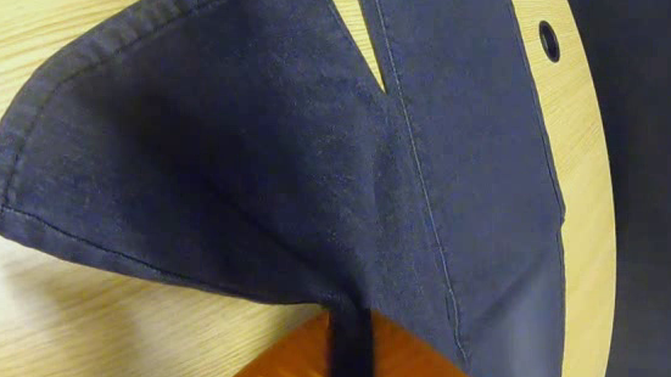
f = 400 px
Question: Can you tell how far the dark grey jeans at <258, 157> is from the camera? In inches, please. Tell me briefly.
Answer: The camera is separated from the dark grey jeans at <258, 157> by 7.0 in.

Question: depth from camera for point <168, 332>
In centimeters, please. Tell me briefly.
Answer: The depth of point <168, 332> is 15.9 cm.

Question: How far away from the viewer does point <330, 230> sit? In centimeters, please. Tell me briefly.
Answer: Looking through the camera, point <330, 230> is about 19.8 cm away.

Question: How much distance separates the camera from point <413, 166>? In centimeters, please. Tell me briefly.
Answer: From the viewpoint of this photo, point <413, 166> is 25.1 cm away.

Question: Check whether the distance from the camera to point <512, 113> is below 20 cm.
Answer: nope

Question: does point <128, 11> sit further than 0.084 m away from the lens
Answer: yep

